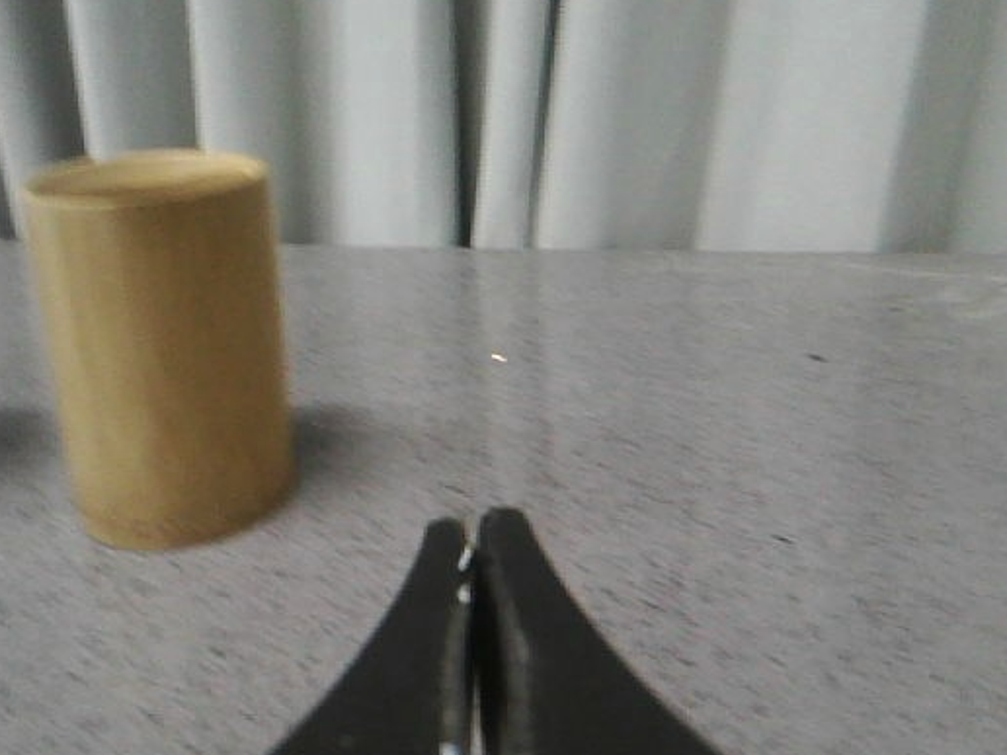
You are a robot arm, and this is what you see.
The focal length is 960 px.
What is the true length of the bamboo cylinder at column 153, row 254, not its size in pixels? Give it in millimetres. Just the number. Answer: 145
